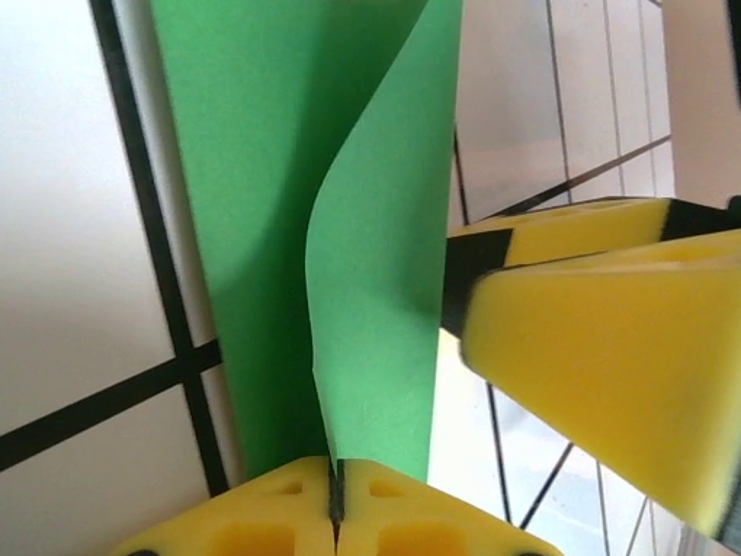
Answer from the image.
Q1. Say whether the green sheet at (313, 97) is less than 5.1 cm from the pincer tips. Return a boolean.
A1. false

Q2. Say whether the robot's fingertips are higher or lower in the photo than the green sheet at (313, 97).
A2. lower

